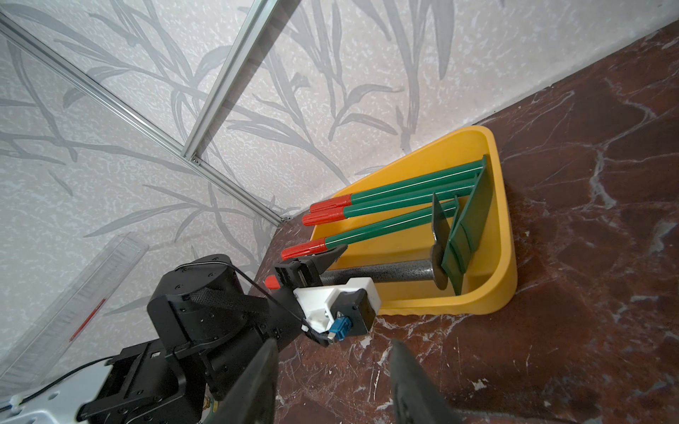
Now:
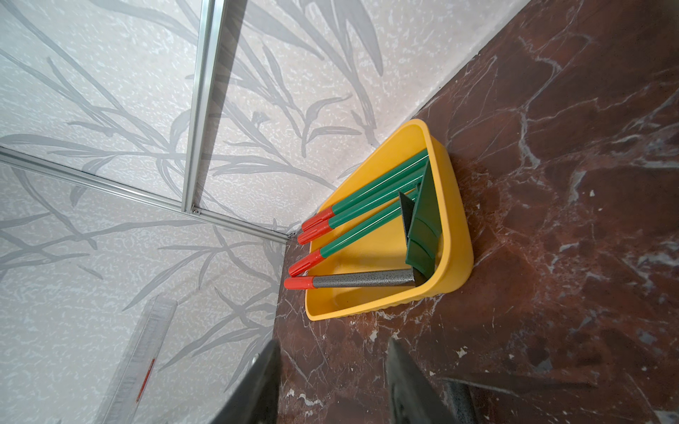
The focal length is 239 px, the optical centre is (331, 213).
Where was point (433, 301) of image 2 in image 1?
[451, 321]
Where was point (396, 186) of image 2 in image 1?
[431, 191]
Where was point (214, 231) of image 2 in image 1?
[208, 188]
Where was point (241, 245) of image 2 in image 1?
[231, 212]
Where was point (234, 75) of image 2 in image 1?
[291, 25]
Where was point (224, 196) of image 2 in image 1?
[231, 154]
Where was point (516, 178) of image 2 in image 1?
[581, 214]
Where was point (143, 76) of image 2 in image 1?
out of view
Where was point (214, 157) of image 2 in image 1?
[236, 108]
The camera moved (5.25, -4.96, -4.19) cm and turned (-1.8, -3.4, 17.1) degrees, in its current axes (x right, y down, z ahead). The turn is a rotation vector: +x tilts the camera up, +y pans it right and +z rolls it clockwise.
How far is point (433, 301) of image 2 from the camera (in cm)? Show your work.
In image 1: (451, 321)
Lens distortion: small, but non-square pixels can throw off triangulation
Depth by eye ≈ 32.6 cm
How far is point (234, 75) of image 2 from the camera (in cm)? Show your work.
In image 1: (291, 25)
Lens distortion: small, but non-square pixels can throw off triangulation
Depth by eye ≈ 48.6 cm
